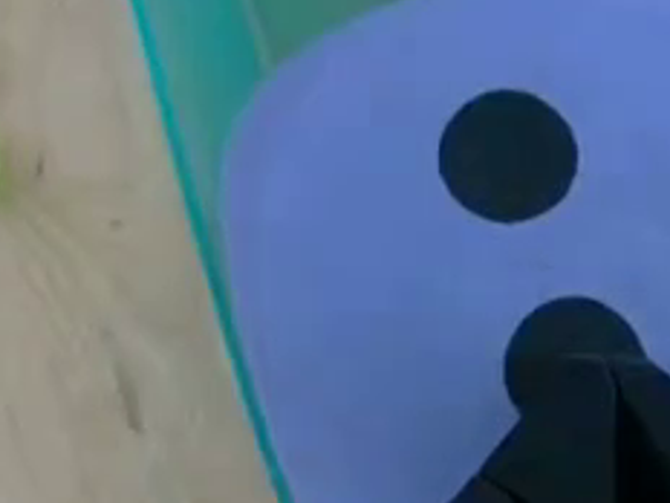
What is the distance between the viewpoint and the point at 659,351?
0.107 metres

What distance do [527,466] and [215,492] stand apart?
0.425 feet

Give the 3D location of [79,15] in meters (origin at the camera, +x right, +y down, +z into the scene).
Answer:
(-0.050, -0.048, 0.200)

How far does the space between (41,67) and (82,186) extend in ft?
0.083

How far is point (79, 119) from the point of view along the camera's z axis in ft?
0.654

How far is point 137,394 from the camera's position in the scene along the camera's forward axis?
197 mm

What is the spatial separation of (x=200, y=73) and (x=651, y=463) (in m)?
0.142

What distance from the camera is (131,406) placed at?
197 mm

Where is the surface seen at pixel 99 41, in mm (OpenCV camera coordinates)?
(-46, -42, 199)

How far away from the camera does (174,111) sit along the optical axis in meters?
0.198

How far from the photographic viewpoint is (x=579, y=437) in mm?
79

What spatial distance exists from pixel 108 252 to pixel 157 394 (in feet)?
0.098

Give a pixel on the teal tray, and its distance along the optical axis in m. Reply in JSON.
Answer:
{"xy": [166, 59], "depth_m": 0.198}

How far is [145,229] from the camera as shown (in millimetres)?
197

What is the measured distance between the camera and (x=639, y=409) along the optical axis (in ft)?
0.279
